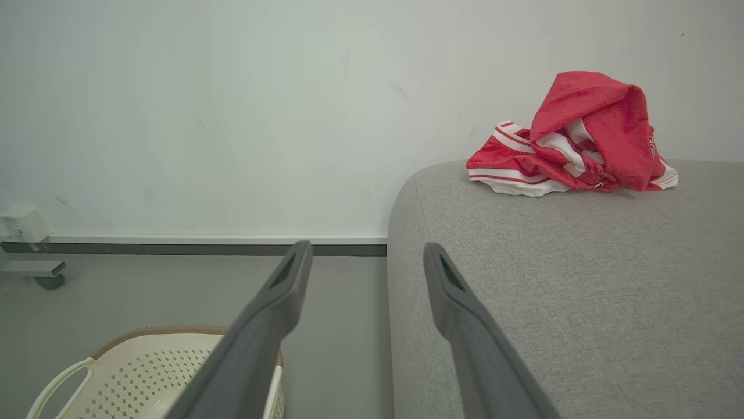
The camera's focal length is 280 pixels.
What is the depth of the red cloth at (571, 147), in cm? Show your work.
Real size ≈ 14.4 cm
Endpoints: (568, 72), (573, 188)
Size in pixels = sqrt((573 - 568)^2 + (188 - 72)^2) = 116 px
Distance from the camera = focal length * real size / size in pixels = 280 * 14.4 / 116 = 34.8 cm
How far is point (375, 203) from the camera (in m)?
0.721
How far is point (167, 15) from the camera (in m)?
0.497
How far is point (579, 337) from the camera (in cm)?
20.2
